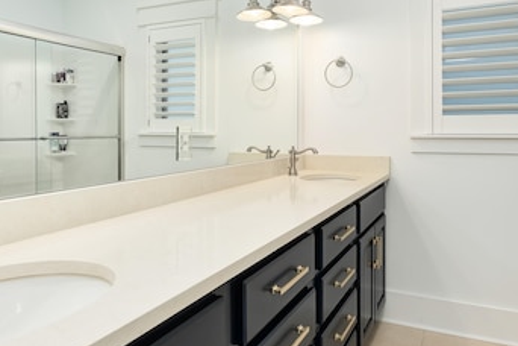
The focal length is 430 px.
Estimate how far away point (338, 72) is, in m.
2.693
